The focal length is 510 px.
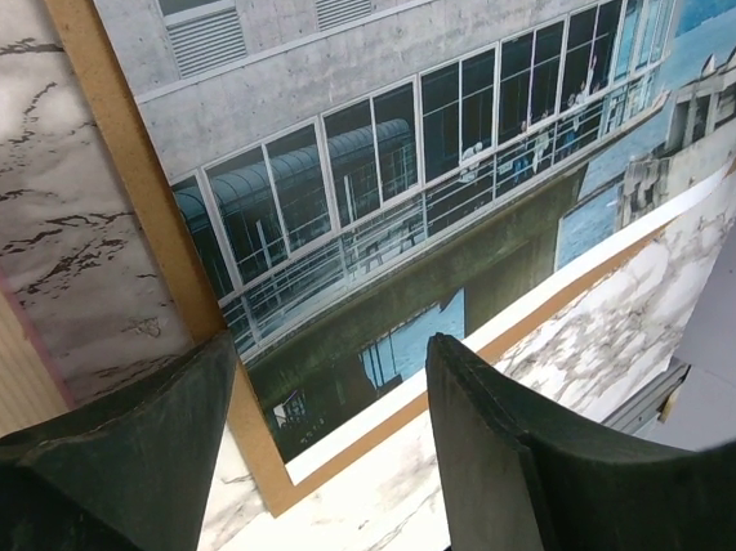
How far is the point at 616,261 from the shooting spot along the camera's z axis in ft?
1.038

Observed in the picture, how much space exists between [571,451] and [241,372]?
0.119 meters

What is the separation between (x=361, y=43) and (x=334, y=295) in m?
0.079

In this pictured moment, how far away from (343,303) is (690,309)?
0.452m

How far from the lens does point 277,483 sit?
19.6cm

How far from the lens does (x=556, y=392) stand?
36.1cm

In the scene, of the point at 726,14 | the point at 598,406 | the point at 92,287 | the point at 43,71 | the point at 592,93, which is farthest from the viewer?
the point at 598,406

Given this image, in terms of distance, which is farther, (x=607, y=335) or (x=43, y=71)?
(x=607, y=335)

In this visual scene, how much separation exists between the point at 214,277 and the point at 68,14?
0.226 ft

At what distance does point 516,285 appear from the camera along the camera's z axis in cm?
24.8

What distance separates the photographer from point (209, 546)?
192 mm

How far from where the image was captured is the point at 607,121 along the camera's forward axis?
23.2 centimetres

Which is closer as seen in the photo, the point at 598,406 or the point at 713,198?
the point at 713,198

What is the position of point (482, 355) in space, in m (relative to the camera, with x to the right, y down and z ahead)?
(0.058, 0.041, 0.258)

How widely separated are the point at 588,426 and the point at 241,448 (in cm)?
12.9

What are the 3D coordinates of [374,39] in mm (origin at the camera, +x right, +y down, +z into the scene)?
(2, -64, 136)

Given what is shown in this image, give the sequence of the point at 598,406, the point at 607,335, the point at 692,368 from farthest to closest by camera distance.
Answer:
the point at 692,368
the point at 598,406
the point at 607,335

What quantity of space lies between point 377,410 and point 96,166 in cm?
15.2

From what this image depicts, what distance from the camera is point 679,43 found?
0.791ft

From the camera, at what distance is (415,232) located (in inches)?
7.19

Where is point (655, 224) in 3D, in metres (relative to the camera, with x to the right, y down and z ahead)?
(0.184, -0.033, 0.327)

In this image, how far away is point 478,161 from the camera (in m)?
0.187

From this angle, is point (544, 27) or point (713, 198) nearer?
point (544, 27)
